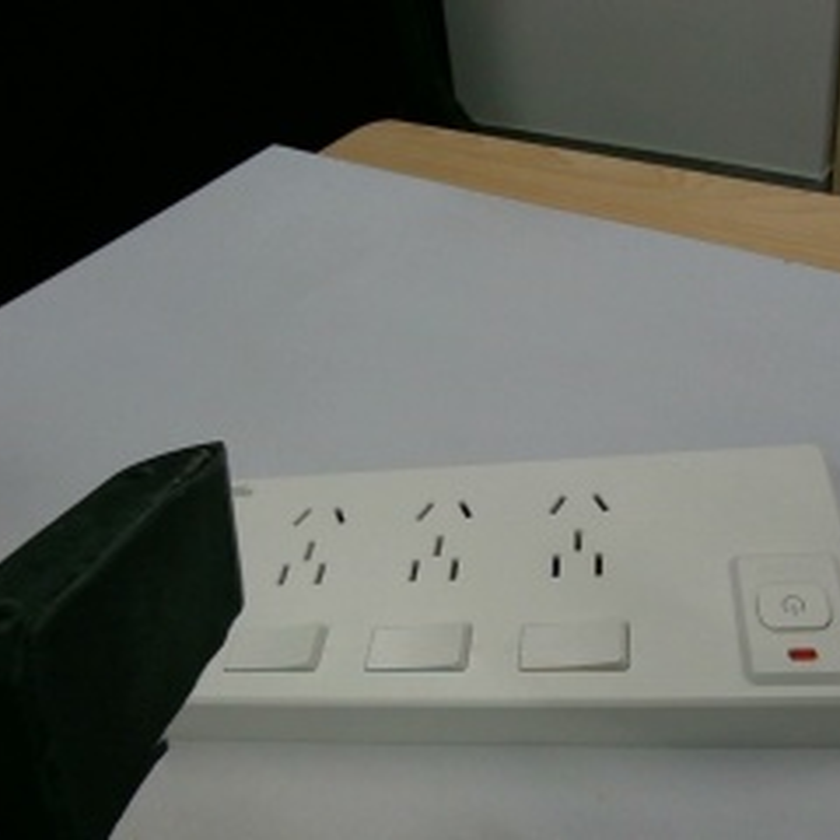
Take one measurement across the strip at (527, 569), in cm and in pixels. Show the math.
Physical span ≈ 8.6 cm
Edge pixels: (526, 740), (529, 463)
Apparent span = √((529 − 526)² + (740 − 463)²) = 277 px
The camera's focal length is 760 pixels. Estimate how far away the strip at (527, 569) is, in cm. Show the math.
Depth = focal length × physical span / apparent span = 760 × 8.6 / 277 = 23.6 cm
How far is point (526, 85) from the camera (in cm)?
154.7
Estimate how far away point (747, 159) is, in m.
1.428
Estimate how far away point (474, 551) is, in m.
0.234
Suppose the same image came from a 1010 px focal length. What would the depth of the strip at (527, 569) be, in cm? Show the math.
Depth = focal length × physical span / apparent span = 1010 × 8.6 / 277 = 31.4 cm
